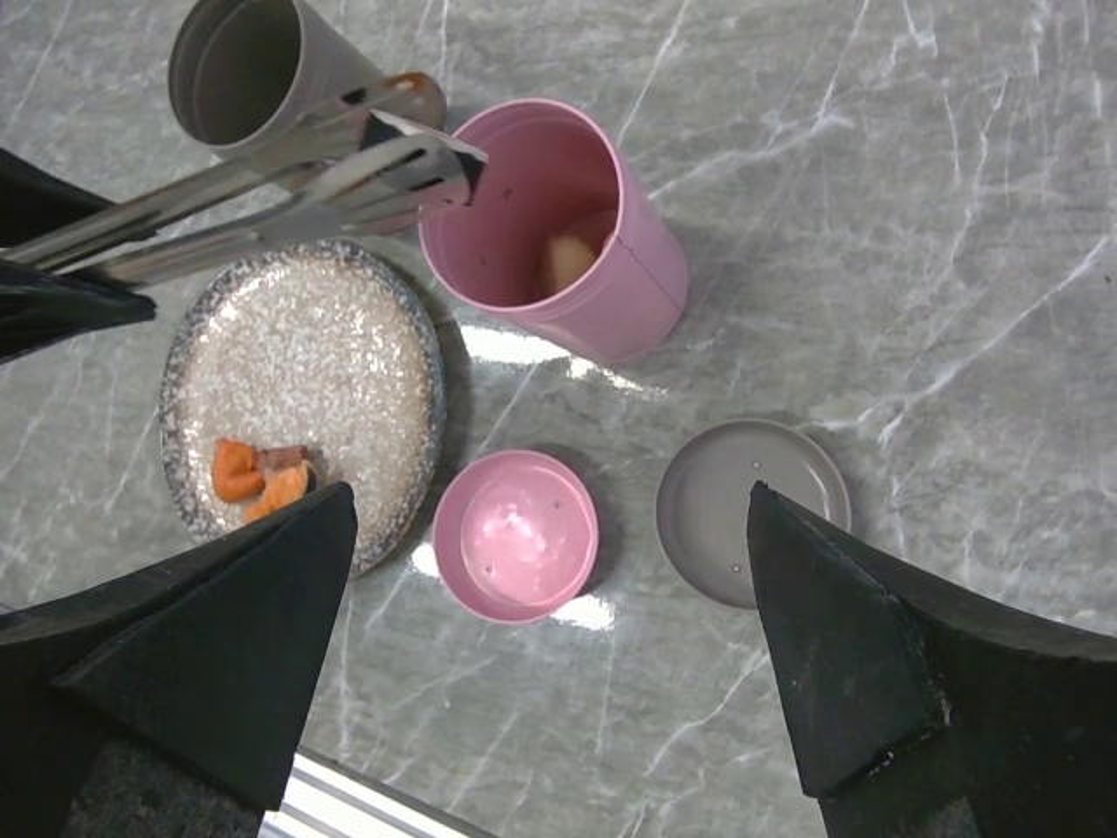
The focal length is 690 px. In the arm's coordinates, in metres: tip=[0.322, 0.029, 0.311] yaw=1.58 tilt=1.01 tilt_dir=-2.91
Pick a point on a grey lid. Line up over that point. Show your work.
Grey lid: at (707, 480)
Going straight down, the gripper lands at: (731, 488)
Gap right in the image ~ -0.014 m
Gap up in the image ~ 0.004 m
Image right, in the arm's axes = (cos(yaw), sin(yaw)) = (cos(1.58), sin(1.58)) = (-0.009, 1.000)
Image up, in the arm's axes = (-sin(yaw), cos(yaw)) = (-1.000, -0.009)
Move = gap right * image right + gap up * image up = -0.014 * (-0.009, 1.000) + 0.004 * (-1.000, -0.009) = (-0.004, -0.014) m
Goal = tip + move = (0.322, 0.029) + (-0.004, -0.014) = (0.318, 0.015) m
Length of the move = sqrt((-0.004)**2 + (-0.014)**2) = 0.015 m
Lined up before moving (within 0.02 m)? 0.015 < 0.02, so yes
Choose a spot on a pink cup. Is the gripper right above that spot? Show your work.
Pink cup: at (555, 178)
Going straight down, the gripper lands at: (731, 488)
Gap right in the image ~ -0.087 m
Gap up in the image ~ 0.182 m
Image right, in the arm's axes = (cos(yaw), sin(yaw)) = (cos(1.58), sin(1.58)) = (-0.009, 1.000)
Image up, in the arm's axes = (-sin(yaw), cos(yaw)) = (-1.000, -0.009)
Move = gap right * image right + gap up * image up = -0.087 * (-0.009, 1.000) + 0.182 * (-1.000, -0.009) = (-0.181, -0.089) m
Goal = tip + move = (0.322, 0.029) + (-0.181, -0.089) = (0.141, -0.060) m
Length of the move = sqrt((-0.181)**2 + (-0.089)**2) = 0.202 m
Lined up (within 0.02 m)? 0.202 >= 0.02, so no
